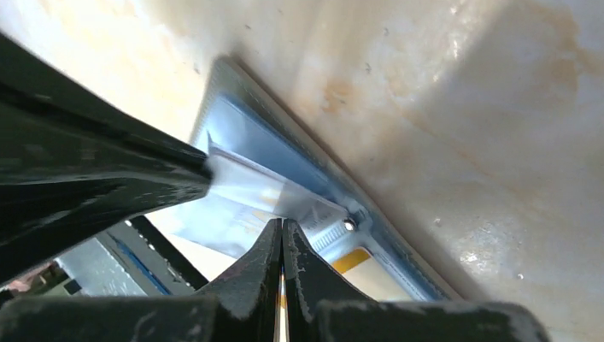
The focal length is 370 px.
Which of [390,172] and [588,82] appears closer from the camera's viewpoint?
[588,82]

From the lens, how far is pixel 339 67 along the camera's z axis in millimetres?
115

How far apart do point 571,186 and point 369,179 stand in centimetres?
5.8

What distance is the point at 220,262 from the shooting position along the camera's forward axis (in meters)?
0.249

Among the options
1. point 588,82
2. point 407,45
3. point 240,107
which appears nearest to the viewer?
point 588,82

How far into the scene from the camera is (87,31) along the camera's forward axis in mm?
206

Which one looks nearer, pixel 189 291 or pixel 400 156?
pixel 400 156

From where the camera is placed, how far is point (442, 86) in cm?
9.8

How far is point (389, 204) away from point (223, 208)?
7.0cm

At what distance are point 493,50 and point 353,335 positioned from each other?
3.16 inches

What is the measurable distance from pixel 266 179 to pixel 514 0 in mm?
90

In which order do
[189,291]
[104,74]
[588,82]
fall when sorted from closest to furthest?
[588,82], [104,74], [189,291]

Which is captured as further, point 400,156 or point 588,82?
point 400,156

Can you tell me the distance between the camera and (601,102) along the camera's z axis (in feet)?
0.259

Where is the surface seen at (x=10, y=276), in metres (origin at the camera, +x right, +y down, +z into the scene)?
(-0.084, 0.030, 0.103)

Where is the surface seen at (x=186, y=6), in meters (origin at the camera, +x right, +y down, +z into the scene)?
(-0.046, -0.065, 0.144)

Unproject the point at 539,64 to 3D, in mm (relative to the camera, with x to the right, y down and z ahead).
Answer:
(53, -24, 82)

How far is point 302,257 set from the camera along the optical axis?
10.0 centimetres

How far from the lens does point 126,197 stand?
0.368ft

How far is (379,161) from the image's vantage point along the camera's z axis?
12.3 cm

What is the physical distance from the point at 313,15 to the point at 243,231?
96 mm

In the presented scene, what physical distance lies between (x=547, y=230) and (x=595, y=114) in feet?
0.112

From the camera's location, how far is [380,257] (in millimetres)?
139
